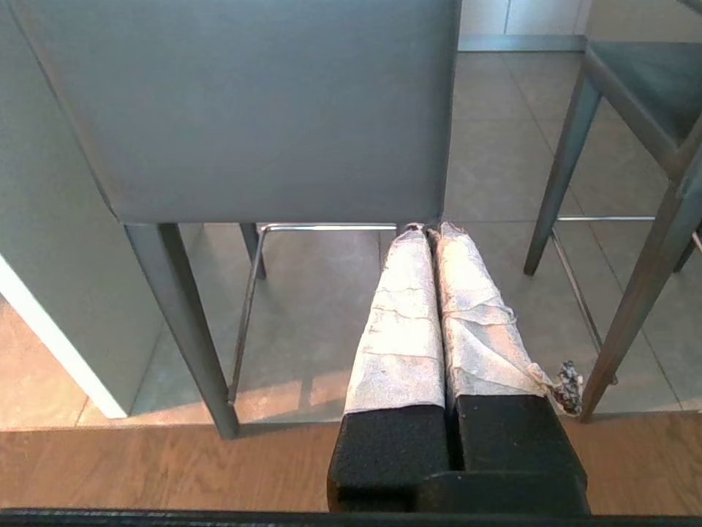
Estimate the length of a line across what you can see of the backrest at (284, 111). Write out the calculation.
Real size ~ 35.2 cm
Edge pixels: (66, 111), (450, 111)
Size in pixels = 450 - 66 = 384 px
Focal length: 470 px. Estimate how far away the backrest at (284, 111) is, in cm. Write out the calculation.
Depth = focal length * real size / size in pixels = 470 * 35.2 / 384 = 43.1 cm
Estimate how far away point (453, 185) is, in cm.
150.5
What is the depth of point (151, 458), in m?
0.881
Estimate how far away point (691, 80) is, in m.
0.706
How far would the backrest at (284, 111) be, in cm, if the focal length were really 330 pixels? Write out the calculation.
Depth = focal length * real size / size in pixels = 330 * 35.2 / 384 = 30.3 cm
